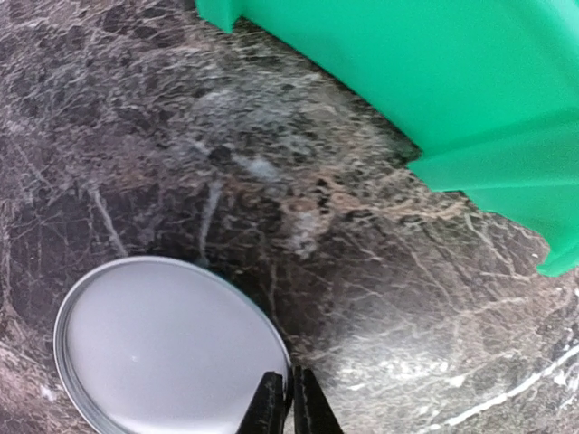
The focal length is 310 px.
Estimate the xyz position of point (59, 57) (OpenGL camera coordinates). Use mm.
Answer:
(-90, 65, -91)

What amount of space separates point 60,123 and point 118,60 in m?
0.033

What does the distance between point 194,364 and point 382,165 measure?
0.095 metres

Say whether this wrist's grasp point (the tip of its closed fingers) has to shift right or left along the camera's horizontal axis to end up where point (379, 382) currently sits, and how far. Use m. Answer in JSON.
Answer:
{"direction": "right", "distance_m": 0.035}

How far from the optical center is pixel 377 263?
104mm

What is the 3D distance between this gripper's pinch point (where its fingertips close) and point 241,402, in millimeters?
22

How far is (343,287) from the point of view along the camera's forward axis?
103 millimetres

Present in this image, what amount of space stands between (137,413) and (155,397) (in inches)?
0.52

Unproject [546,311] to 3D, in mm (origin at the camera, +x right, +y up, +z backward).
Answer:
(135, -48, -113)

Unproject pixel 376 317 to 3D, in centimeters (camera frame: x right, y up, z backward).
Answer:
(3.4, -3.6, -10.5)

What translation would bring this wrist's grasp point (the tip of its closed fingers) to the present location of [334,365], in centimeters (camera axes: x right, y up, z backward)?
(1.6, 0.0, -1.1)

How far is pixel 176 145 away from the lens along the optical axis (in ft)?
0.318

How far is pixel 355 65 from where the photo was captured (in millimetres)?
84

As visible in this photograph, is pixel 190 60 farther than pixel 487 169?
Yes

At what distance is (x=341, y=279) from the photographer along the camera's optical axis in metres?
0.103

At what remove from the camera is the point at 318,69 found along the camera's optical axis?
0.100 m

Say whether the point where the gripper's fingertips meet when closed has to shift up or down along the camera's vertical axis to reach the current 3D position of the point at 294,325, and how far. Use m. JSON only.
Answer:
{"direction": "up", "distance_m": 0.018}

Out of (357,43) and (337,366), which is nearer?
(357,43)

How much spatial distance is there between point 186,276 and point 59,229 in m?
0.053

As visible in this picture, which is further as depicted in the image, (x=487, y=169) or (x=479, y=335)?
(x=479, y=335)

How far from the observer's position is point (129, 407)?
3.78 inches

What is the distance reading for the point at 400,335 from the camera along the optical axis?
10.6cm

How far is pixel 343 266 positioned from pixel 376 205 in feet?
0.078

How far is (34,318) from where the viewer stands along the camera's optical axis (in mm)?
93
